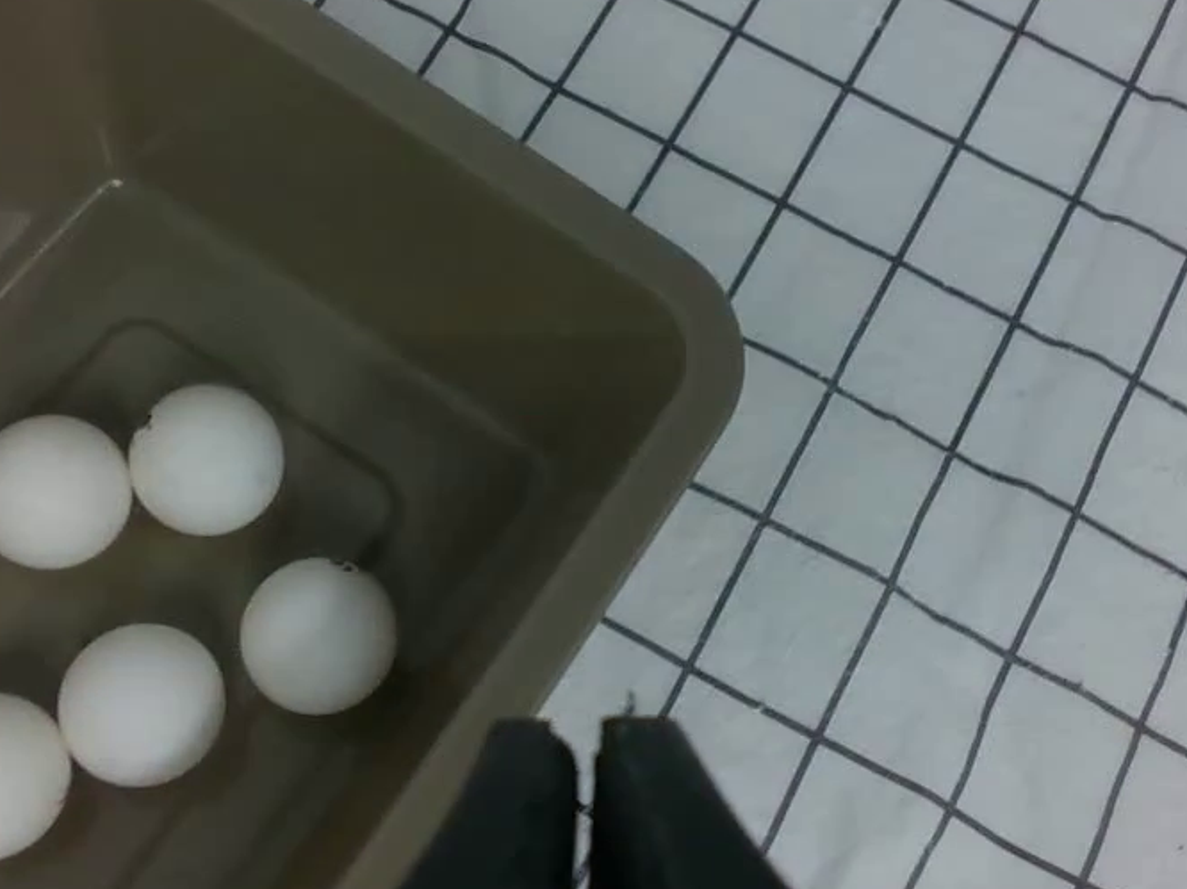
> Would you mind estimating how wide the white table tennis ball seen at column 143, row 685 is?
0.039 metres.
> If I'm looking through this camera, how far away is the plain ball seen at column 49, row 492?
0.400 metres.
